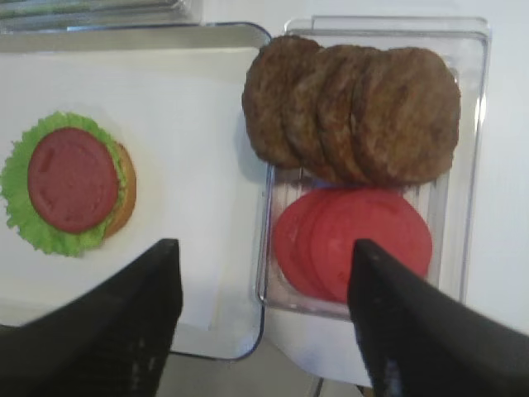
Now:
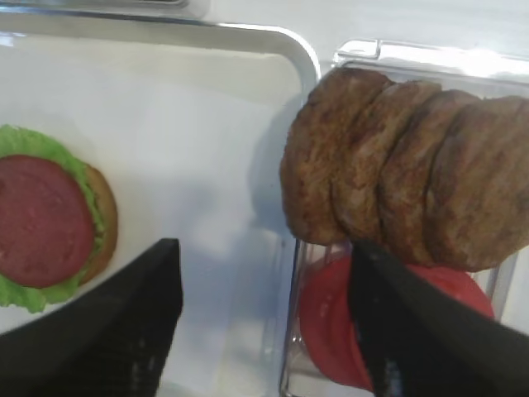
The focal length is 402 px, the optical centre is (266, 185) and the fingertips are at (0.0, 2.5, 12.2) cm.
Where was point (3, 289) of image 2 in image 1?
[48, 238]
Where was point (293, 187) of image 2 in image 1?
[250, 111]
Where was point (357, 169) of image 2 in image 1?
[297, 99]
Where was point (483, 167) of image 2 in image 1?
[388, 94]
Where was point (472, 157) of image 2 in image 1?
[376, 84]
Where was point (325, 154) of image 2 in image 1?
[273, 89]
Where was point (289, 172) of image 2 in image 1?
[247, 100]
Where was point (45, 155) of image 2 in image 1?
[83, 128]
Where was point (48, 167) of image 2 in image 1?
[85, 136]
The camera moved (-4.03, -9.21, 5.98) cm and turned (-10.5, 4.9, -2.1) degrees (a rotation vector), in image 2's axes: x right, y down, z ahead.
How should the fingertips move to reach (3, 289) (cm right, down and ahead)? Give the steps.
Same point in image 1: (48, 238)
Lens distortion: small
Without the rotation = (48, 238) rotated by (10.5, -4.9, 2.1) degrees = (2, 156)
Shift in y = 156 - 289 = -133 px
Pixels from centre = 156 - 185 = -29 px
Depth = (focal length * move down - pixels from centre * move ahead) / shift = (402 * (-9.21) - (-29) * 5.98) / (-133) = (-3702.42 - (-173.42)) / (-133) = -3529 / (-133) = 26.5 cm
Right of the camera ≈ -17.1 cm
Down from the camera ≈ 6.7 cm
Offset = (right, down, depth) - fingertips = (-17.1, 6.7, 26.5) - (0.0, 2.5, 12.2) = (-17.1, 4.2, 14.3) cm
Between the fingers? no
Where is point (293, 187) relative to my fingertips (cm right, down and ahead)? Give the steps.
Same point in image 1: (250, 111)
Lens distortion: small
Without the rotation = (250, 111) rotated by (10.5, -4.9, 2.1) degrees = (218, 29)
Shift in y = 29 - 187 = -158 px
Pixels from centre = 29 - 185 = -156 px
Depth = (focal length * move down - pixels from centre * move ahead) / shift = (402 * (-9.21) - (-156) * 5.98) / (-158) = (-3702.42 - (-932.88)) / (-158) = -2769.54 / (-158) = 17.5 cm
Right of the camera = (x - centre x) * depth / focal length = (293 - 266) * 17.5 / 402 = 1.2 cm
Down from the camera = (y - centre y) * depth / focal length = (187 - 185) * 17.5 / 402 = 0.1 cm
Offset = (right, down, depth) - fingertips = (1.2, 0.1, 17.5) - (0.0, 2.5, 12.2) = (1.2, -2.4, 5.3) cm
Between the fingers? no
